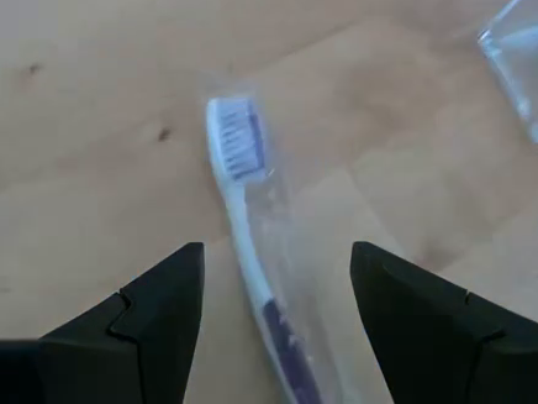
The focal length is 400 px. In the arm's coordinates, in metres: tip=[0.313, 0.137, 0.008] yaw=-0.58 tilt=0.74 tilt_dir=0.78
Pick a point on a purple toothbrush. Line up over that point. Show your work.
Purple toothbrush: at (242, 194)
Where the gripper would land: (265, 263)
Gap right in the picture ≈ -0.006 m
Gap up in the picture ≈ 0.021 m
Picture right, in the arm's axes = (cos(yaw), sin(yaw)) = (cos(-0.58), sin(-0.58)) = (0.836, -0.548)
Picture up, in the arm's axes = (-sin(yaw), cos(yaw)) = (0.548, 0.836)
Move = gap right × picture right + gap up × picture up = -0.006 × (0.836, -0.548) + 0.021 × (0.548, 0.836) = (0.006, 0.021) m
Goal = tip + move = (0.313, 0.137) + (0.006, 0.021) = (0.319, 0.158) m
Length of the move = √(0.006² + 0.021²) = 0.022 m
Lined up before moving (within 0.02 m)? 0.022 ≥ 0.02, so no
